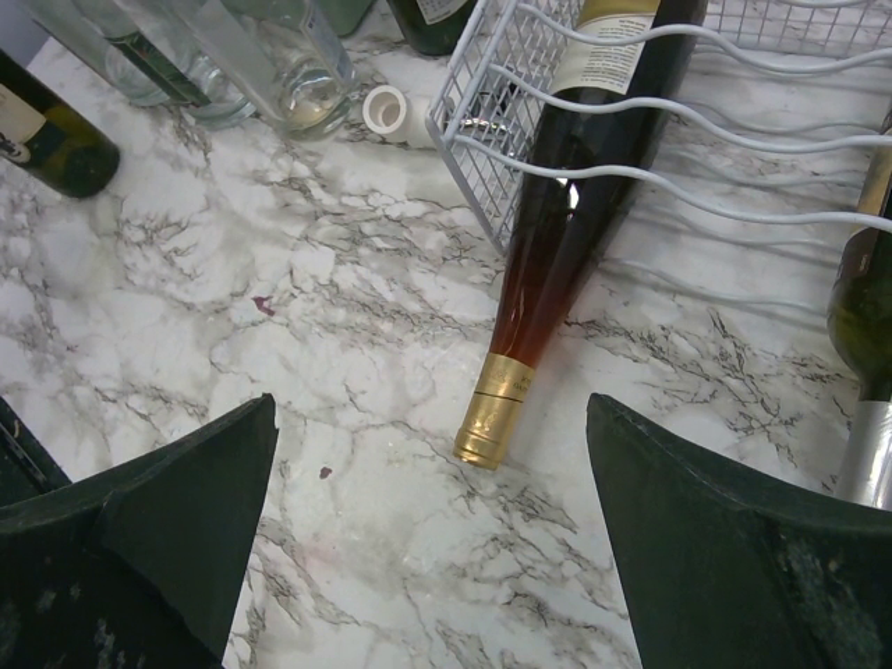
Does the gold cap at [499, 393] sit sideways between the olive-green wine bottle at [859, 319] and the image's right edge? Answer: no
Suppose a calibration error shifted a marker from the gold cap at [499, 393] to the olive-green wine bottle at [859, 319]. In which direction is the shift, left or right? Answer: right
